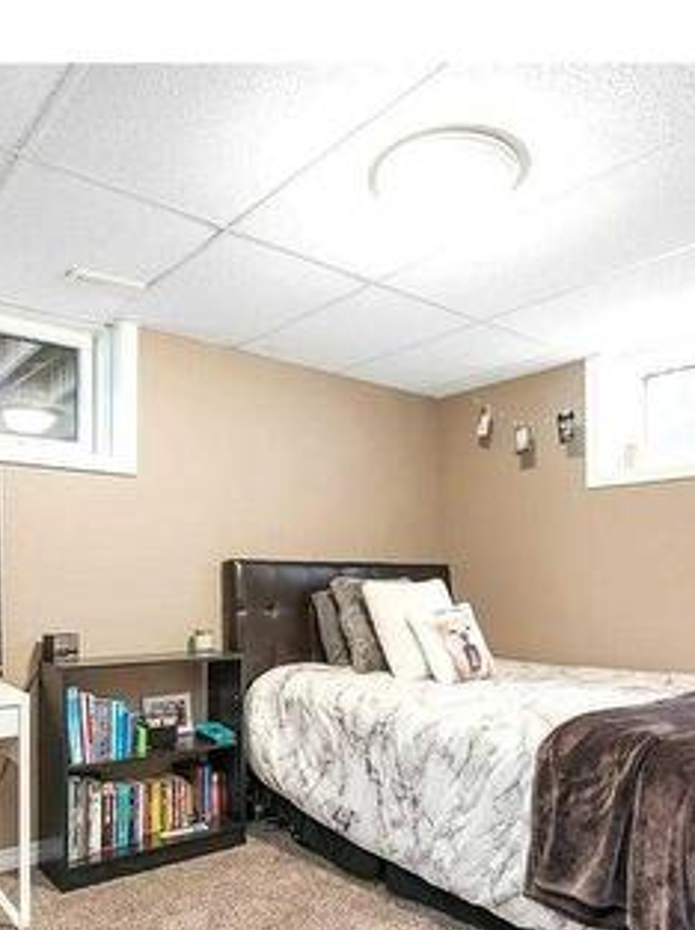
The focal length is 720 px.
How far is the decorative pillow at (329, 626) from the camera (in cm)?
348.8
